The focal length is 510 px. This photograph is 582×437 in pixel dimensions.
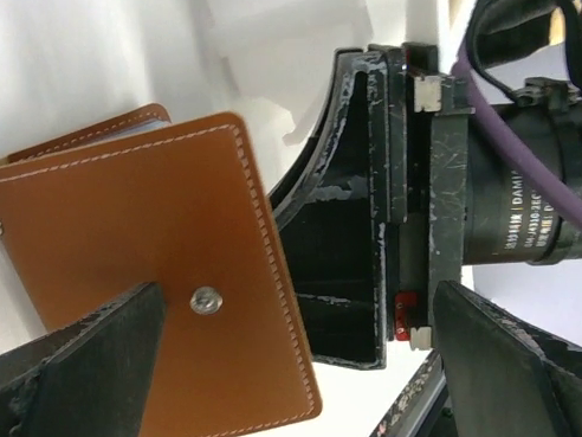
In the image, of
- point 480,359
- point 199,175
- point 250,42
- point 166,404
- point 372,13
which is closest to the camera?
point 480,359

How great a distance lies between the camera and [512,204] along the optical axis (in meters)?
0.157

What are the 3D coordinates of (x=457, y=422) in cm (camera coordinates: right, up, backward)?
(4.1, -5.1, -12.5)

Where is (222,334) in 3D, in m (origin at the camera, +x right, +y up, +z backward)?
(-0.020, -0.034, -0.151)

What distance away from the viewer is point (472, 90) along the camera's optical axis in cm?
15.6

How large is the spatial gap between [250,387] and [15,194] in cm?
8.7

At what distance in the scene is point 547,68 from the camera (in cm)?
63.8

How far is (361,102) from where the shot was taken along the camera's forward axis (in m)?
0.146

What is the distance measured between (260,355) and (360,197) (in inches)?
2.21

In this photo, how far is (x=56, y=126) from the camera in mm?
179

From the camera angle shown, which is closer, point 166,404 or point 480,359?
point 480,359

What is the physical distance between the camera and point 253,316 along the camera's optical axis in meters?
0.149

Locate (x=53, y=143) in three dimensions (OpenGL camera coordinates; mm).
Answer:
(-80, 25, -174)

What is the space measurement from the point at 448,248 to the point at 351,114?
4.9 cm

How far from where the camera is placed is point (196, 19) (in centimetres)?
24.2

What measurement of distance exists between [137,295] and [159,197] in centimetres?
2.7

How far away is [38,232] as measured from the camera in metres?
0.146

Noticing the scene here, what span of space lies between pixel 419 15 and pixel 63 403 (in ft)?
0.439

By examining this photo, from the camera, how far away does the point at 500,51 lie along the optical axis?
56.1 cm

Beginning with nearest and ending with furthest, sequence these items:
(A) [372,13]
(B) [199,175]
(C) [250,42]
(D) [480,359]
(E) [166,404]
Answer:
(D) [480,359] → (B) [199,175] → (E) [166,404] → (A) [372,13] → (C) [250,42]

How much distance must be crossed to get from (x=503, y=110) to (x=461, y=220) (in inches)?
1.78

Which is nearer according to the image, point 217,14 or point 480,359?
point 480,359

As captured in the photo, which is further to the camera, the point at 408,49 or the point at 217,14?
the point at 217,14
